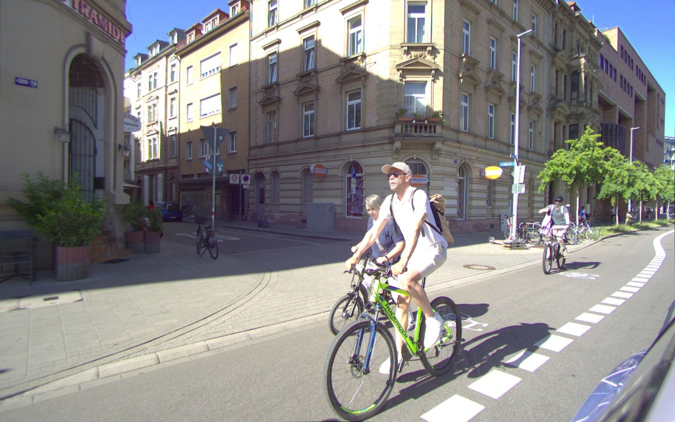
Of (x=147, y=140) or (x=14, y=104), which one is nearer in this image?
(x=14, y=104)

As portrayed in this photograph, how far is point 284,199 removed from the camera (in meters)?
22.5

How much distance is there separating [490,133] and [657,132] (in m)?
55.1

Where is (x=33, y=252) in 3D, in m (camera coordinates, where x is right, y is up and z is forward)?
(-5.26, -0.77, 6.13)

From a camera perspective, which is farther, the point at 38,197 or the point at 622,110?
the point at 622,110

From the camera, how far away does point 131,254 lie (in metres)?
9.69

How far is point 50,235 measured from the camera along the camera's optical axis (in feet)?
22.3

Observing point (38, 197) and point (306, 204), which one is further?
point (306, 204)

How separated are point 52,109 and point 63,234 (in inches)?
113

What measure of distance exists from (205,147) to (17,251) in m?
25.3

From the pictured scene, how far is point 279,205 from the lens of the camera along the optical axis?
75.8 feet

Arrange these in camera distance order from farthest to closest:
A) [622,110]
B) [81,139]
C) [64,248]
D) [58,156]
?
[622,110] → [81,139] → [58,156] → [64,248]

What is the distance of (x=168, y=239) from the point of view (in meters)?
14.9

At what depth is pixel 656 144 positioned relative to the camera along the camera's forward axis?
53113 millimetres

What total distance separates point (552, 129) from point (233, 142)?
2400 centimetres

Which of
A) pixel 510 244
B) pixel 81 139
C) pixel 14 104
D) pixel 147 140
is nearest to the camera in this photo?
pixel 14 104

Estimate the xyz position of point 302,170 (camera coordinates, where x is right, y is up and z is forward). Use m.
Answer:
(-1.86, 2.18, 21.48)

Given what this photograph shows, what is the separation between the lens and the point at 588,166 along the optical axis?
1997 centimetres

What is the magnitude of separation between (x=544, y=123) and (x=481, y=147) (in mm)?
9808

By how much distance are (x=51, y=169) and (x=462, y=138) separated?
17.0 m

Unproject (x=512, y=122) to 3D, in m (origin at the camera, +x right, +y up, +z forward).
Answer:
(11.30, 5.10, 21.97)

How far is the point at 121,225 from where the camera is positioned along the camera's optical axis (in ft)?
32.4

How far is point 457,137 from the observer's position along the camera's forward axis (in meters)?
18.1
